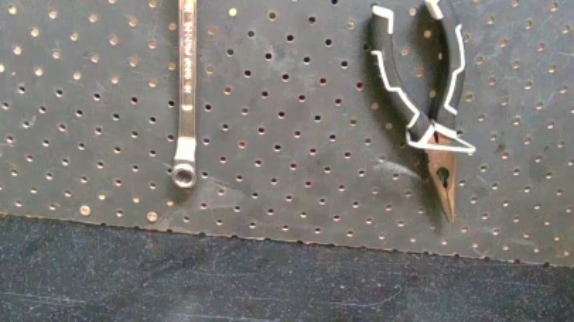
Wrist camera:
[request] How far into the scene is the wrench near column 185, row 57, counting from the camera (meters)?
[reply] 0.299 m.
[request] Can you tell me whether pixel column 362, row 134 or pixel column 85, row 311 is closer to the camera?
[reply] Pixel column 85, row 311.
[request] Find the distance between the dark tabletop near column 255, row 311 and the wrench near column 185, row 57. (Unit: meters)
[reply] 0.172 m.
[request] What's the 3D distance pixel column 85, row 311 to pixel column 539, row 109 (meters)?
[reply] 0.335 m.
